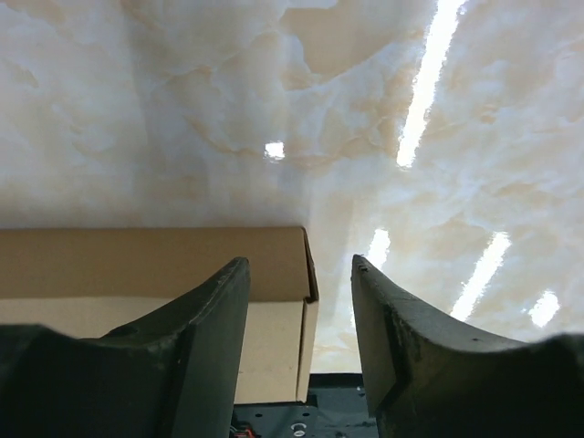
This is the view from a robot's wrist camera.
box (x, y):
(155, 260)
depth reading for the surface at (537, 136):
17 cm.
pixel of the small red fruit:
Not in frame.
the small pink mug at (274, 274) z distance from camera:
Not in this picture.
